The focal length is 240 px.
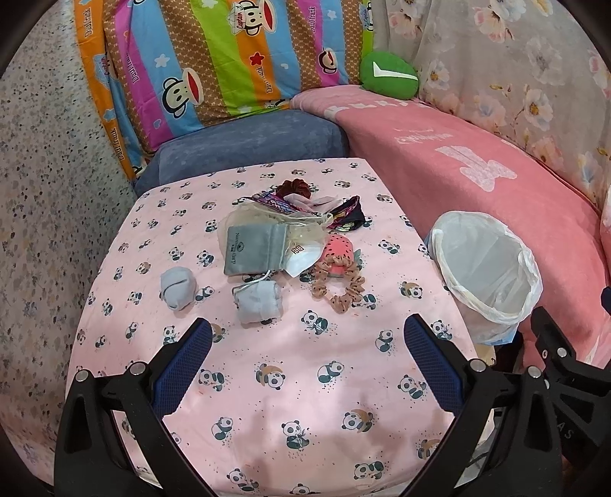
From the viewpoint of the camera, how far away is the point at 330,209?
1.444 feet

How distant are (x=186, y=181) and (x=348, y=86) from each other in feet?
3.453

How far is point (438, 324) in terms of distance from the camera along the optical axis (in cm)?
27.9

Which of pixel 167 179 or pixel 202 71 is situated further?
pixel 202 71

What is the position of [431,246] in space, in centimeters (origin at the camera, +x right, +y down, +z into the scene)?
(22.7, -0.3, 38.3)

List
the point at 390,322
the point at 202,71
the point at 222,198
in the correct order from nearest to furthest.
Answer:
the point at 390,322 < the point at 222,198 < the point at 202,71

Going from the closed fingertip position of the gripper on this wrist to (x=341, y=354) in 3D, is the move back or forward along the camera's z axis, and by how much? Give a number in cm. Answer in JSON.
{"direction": "forward", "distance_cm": 13.6}

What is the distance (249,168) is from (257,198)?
0.810 feet

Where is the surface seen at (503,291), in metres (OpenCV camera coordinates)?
(0.439, 0.097, 0.380)

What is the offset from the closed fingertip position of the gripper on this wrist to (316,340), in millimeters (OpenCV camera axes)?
(13, 82, 151)

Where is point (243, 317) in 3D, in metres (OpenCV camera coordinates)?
(-0.080, 0.088, 0.282)

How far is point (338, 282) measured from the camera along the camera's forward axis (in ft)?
1.118

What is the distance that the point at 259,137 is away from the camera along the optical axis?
793 mm

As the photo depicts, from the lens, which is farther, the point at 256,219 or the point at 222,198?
the point at 222,198

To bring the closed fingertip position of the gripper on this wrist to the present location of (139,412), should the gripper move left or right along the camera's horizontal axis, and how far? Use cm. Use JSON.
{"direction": "left", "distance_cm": 4.9}

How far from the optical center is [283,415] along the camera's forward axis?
0.217 meters

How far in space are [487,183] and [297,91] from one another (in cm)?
100.0

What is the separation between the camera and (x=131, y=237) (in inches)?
17.35

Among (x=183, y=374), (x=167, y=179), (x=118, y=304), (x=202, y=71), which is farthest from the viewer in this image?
(x=202, y=71)

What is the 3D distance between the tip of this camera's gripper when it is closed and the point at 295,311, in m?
0.189

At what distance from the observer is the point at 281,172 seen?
56.5 centimetres

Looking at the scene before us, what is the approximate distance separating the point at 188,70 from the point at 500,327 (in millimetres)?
1255

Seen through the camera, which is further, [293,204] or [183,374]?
[293,204]

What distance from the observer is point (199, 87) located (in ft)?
2.480

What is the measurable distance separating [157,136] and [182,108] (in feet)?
0.535

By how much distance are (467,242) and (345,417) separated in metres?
0.456

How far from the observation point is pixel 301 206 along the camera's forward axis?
0.411 m
